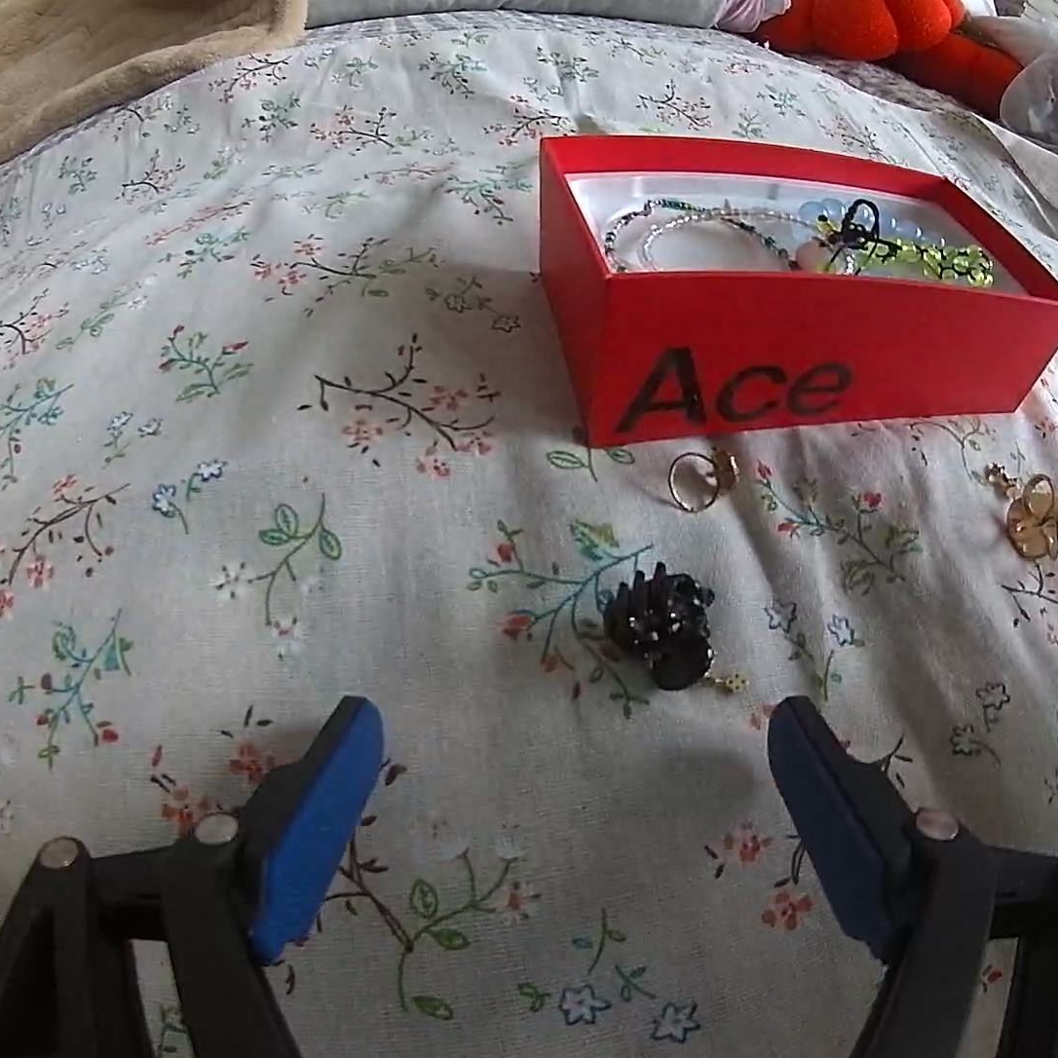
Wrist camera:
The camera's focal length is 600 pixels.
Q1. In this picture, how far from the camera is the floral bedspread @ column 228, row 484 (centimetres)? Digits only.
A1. 14.0

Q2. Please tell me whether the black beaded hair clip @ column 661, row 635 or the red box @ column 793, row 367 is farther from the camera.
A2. red box

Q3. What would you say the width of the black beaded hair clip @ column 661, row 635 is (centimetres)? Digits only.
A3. 2.6

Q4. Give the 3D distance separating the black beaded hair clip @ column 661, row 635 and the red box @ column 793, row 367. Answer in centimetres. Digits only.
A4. 8.3

